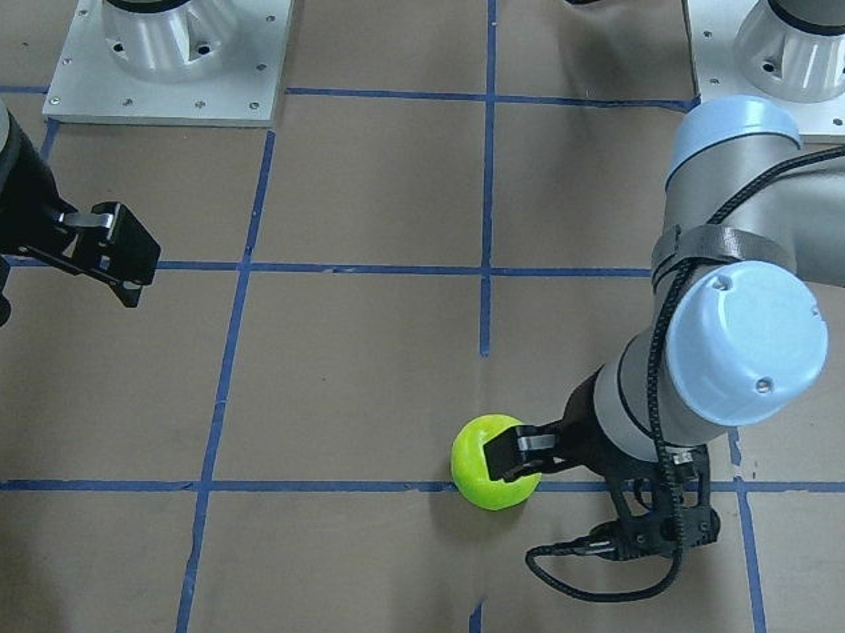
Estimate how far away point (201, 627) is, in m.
0.777
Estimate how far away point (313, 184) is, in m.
1.019
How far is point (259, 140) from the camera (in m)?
1.043
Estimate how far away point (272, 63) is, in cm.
109.3
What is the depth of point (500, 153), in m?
1.047
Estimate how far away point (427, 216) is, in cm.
100.1
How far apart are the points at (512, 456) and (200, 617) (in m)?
0.343
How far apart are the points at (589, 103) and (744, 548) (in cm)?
55.3
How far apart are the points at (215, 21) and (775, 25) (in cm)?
63.4
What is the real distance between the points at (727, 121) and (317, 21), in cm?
78.7
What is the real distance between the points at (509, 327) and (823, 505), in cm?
34.8
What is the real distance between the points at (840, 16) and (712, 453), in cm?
50.4
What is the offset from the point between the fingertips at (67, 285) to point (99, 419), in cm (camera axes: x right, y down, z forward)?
-8.9, 10.9, 22.6
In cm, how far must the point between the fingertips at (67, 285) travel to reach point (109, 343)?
28.5
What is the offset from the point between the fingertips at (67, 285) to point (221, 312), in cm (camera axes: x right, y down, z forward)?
0.1, 0.7, 29.3
